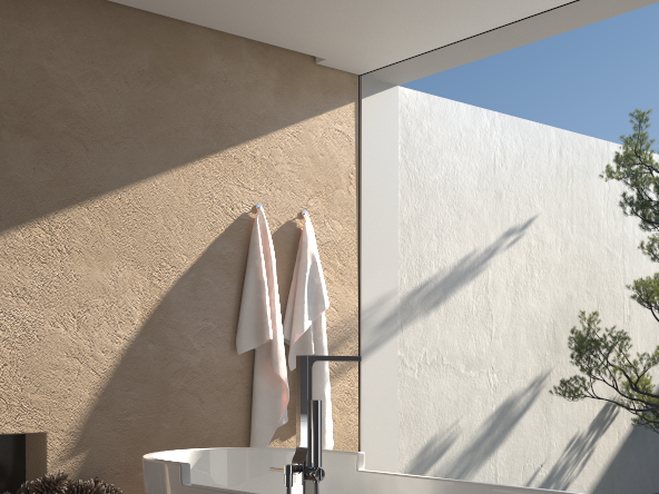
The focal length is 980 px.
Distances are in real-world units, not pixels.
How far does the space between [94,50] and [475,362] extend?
138 inches

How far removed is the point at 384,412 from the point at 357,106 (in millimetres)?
2020

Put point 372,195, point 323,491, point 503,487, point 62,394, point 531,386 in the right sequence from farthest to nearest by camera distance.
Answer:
point 531,386 > point 372,195 > point 62,394 > point 323,491 > point 503,487

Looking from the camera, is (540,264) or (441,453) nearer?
(441,453)

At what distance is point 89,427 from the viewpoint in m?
5.07

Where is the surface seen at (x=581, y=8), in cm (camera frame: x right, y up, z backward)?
(134, 126, -557)

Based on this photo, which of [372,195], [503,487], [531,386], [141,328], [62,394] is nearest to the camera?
[503,487]

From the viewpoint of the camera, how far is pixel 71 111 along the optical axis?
17.1ft

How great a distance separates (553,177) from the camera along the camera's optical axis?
8.01 metres

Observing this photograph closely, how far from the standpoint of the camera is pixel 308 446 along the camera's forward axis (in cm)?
286

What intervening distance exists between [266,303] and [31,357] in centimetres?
146

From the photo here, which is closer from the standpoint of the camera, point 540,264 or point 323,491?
point 323,491

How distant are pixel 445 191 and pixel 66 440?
337cm

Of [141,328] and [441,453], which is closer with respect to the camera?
[141,328]

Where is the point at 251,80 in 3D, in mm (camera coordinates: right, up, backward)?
(-473, 984, -6047)

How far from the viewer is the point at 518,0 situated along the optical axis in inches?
214

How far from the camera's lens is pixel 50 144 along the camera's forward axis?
16.8ft

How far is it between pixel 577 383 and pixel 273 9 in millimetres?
3634

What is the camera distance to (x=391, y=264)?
264 inches

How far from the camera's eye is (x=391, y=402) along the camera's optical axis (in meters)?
6.58

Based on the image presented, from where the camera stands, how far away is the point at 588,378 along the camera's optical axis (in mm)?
8112

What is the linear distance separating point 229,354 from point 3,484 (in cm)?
149

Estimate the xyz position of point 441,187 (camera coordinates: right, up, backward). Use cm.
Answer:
(78, 41, -711)
